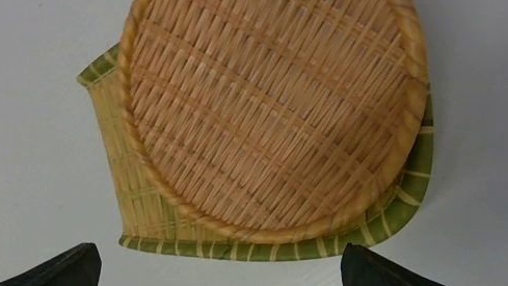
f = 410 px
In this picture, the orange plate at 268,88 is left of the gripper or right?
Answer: Right
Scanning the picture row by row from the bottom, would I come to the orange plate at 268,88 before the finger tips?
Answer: No
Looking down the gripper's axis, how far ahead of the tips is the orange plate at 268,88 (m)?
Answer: 0.114 m
